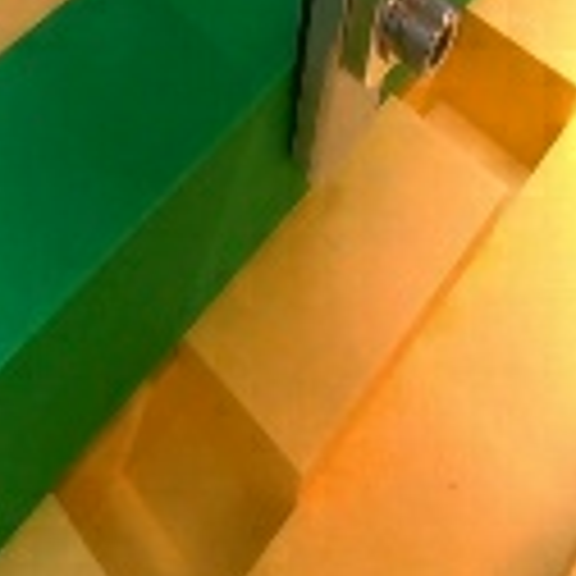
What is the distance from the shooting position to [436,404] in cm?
14.9

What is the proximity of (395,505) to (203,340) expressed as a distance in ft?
0.139

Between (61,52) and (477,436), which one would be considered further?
(477,436)

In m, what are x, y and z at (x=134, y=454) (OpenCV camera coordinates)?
(-0.032, 0.026, 0.151)

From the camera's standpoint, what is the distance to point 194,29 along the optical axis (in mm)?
124

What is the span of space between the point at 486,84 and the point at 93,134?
0.118m

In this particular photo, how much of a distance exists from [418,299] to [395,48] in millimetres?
46

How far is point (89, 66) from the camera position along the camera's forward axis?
11.8 centimetres

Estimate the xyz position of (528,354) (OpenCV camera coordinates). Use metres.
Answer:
(0.049, 0.010, 0.156)

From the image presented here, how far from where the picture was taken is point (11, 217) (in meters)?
0.104

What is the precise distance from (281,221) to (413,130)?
3.8cm

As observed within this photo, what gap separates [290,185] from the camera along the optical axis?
146 mm

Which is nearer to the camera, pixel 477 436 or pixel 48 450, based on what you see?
pixel 48 450

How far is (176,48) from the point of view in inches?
4.80

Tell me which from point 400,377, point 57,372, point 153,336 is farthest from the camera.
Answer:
point 400,377

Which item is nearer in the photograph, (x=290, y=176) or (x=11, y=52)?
(x=11, y=52)

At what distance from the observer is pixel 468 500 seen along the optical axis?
0.463 feet

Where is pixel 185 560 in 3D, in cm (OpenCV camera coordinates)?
(-2.1, 4.0, 14.4)

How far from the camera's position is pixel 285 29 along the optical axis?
0.126 meters

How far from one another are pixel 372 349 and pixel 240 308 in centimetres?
2.6

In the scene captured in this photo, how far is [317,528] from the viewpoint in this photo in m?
0.136

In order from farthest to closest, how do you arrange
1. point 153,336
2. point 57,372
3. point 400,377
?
point 400,377 > point 153,336 > point 57,372
